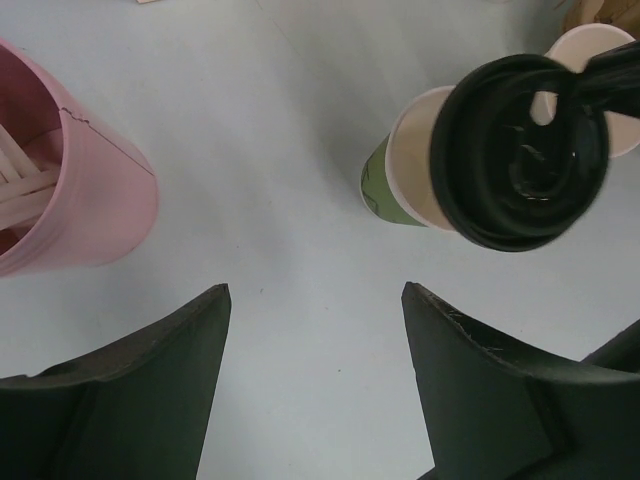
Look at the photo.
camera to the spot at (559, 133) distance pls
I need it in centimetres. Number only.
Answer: 17.3
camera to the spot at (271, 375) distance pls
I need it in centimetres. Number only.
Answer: 32.0
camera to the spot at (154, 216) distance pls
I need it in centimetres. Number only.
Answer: 29.9
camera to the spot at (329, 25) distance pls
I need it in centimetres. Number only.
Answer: 33.0
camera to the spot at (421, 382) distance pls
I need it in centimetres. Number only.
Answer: 13.1
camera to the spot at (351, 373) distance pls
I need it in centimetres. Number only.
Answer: 33.2
